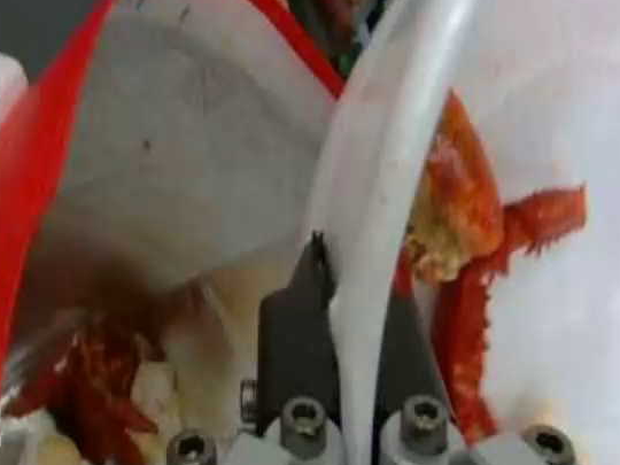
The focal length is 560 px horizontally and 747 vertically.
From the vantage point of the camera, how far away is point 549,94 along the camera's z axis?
18.5 centimetres

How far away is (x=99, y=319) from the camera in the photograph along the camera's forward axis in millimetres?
383

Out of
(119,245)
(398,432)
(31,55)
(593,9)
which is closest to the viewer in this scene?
(398,432)

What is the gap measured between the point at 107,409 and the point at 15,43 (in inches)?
9.49

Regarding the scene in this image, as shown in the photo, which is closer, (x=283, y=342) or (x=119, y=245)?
(x=283, y=342)

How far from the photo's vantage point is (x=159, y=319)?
39.3 centimetres

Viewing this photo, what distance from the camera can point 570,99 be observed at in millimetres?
186

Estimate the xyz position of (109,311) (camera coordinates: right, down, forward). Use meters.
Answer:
(-0.142, 0.042, 0.385)

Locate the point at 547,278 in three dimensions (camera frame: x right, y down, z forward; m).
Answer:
(0.081, 0.012, 0.195)

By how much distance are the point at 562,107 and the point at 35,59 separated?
41.8cm

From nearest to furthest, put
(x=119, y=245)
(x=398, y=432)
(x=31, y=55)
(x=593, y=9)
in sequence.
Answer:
(x=398, y=432) < (x=593, y=9) < (x=119, y=245) < (x=31, y=55)

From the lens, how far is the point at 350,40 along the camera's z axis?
1082 mm

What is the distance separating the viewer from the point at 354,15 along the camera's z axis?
1034 mm

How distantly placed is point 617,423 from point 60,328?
321mm

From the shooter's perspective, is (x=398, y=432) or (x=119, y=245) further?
(x=119, y=245)

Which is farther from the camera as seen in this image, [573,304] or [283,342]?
[573,304]

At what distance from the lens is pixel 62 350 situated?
0.362 metres

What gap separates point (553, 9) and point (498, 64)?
0.020 metres

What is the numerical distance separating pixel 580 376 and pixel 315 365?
133 millimetres

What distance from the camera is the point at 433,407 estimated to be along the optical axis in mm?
99

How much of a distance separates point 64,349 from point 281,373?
0.305 meters

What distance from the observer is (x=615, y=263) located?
19.9cm

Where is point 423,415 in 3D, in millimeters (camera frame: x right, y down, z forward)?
(20, 25, 100)
